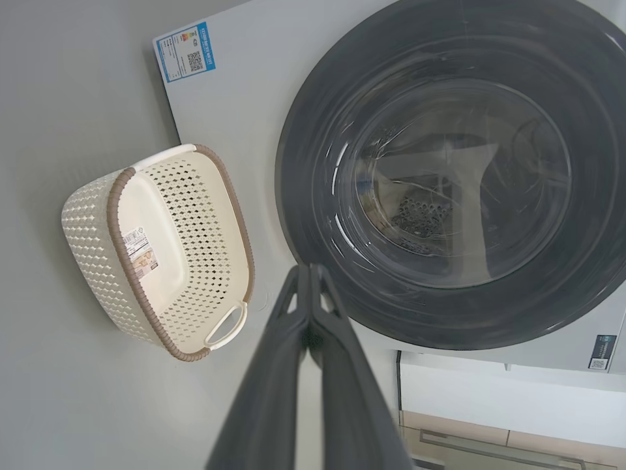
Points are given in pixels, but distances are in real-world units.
straight-line distance the point at (x=238, y=137) to the point at (x=245, y=87) ... 74 mm
the point at (x=142, y=126)–the point at (x=190, y=42) distance ... 164 mm
the point at (x=245, y=87) vs the point at (x=142, y=126) closest ... the point at (x=245, y=87)
